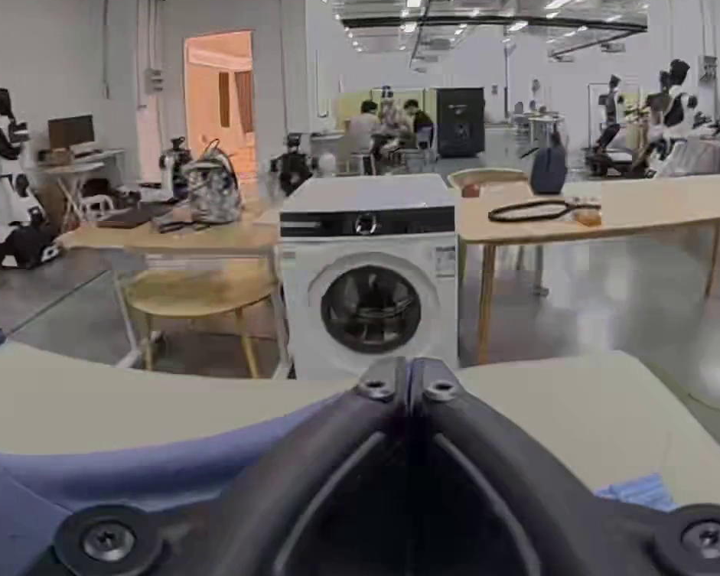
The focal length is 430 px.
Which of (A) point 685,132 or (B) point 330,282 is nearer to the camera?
(B) point 330,282

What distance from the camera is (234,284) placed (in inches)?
77.50

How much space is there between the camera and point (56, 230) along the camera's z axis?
11.357 ft

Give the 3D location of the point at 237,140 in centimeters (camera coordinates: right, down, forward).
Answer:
(-199.4, -225.8, 649.3)

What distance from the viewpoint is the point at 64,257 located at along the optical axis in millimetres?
3683

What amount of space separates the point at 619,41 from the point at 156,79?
851.7cm

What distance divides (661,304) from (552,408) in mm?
1997

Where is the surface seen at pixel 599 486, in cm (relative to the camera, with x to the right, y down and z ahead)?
(38.6, 36.5, 63.7)

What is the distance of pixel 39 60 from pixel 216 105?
2886 mm

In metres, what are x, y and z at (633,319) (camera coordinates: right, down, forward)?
(1.523, 0.257, 2.172)

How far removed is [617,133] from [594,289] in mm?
4368

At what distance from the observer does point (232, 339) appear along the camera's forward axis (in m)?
2.308

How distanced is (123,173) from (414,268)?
19.193ft

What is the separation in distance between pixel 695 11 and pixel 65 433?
7.651 m

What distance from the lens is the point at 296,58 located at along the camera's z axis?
18.837ft

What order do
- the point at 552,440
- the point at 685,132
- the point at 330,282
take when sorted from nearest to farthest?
1. the point at 552,440
2. the point at 330,282
3. the point at 685,132

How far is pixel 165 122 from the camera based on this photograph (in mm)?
6130

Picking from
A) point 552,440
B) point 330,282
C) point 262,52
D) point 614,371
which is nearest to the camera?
point 552,440

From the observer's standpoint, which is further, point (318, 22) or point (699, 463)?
point (318, 22)

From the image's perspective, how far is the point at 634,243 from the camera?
129.40 inches

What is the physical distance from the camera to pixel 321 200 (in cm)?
155.1

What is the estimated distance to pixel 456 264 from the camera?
1452mm

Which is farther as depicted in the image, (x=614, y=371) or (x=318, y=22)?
(x=318, y=22)
